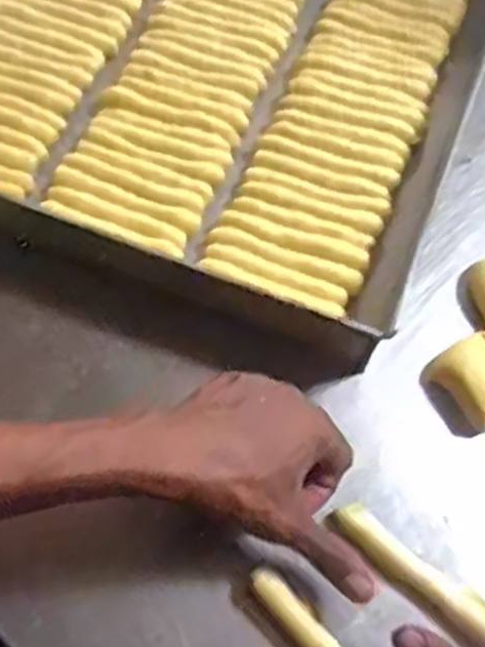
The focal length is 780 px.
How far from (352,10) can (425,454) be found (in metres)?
0.37

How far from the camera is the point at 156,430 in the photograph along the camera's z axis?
14.85 inches

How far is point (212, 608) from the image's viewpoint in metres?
0.44

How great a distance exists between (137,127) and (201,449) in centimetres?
29.4

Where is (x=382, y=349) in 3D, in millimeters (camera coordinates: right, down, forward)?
(93, 17, 530)

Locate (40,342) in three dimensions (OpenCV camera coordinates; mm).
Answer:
(-140, 14, 532)

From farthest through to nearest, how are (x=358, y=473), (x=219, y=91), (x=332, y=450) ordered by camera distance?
(x=219, y=91), (x=358, y=473), (x=332, y=450)

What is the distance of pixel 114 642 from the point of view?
0.43m

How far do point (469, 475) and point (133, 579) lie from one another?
0.22 meters

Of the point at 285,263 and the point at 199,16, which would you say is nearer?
the point at 285,263

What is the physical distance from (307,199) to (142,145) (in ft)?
0.42

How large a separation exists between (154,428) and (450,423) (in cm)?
21.8

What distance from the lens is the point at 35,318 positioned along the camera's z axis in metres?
0.54

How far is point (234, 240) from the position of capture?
0.55 metres

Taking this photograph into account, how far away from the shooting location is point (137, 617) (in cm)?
44.1

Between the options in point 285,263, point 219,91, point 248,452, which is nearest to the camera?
point 248,452

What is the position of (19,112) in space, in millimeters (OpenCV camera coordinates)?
(-168, -159, 583)

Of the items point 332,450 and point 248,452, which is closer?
point 248,452

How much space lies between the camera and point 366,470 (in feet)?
1.60

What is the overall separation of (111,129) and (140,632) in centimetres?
35.0

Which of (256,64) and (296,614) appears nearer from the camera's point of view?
(296,614)

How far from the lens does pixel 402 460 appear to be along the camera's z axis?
0.49 meters

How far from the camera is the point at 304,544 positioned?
42.0 centimetres
